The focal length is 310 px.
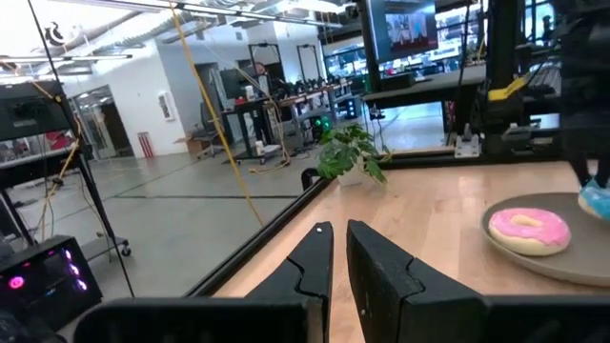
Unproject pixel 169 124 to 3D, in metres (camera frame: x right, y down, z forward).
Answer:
(-2.517, -0.915, 5.598)

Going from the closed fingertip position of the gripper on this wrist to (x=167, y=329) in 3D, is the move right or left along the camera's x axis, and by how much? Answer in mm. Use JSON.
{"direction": "left", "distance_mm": 27}

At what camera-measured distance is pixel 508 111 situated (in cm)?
61.8

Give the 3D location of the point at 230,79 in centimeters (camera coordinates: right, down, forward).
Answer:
(-116.9, -143.9, 466.3)

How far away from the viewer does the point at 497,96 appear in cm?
61.3

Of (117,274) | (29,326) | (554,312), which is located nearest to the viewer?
(554,312)

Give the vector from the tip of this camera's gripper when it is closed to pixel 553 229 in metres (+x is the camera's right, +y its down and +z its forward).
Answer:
(0.274, 0.044, 0.243)

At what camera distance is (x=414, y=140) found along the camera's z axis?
3263 millimetres

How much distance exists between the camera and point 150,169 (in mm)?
5185

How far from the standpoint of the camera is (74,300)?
1.91 m

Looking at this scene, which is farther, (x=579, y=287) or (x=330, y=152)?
(x=330, y=152)

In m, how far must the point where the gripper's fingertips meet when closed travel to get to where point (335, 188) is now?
0.61

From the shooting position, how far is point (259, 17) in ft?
16.43

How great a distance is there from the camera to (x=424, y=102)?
1.14 metres

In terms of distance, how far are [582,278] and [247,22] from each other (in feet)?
18.57

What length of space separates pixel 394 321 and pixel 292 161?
14.191ft

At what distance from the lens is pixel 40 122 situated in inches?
77.92

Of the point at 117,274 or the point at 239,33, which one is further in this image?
the point at 239,33

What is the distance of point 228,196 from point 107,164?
3.78m

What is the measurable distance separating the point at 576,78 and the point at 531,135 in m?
0.34

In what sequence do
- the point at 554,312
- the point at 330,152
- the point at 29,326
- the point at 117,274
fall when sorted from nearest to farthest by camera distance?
the point at 554,312, the point at 330,152, the point at 29,326, the point at 117,274

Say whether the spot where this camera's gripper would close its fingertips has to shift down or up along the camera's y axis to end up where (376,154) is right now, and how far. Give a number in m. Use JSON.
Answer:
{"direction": "up", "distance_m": 0.063}

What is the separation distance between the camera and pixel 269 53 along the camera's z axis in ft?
16.55

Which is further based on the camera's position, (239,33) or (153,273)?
(239,33)

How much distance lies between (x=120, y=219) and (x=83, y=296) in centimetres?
160.5

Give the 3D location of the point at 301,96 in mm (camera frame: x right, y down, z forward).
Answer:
(-86, -1165, 4621)

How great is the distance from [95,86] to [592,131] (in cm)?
666.7
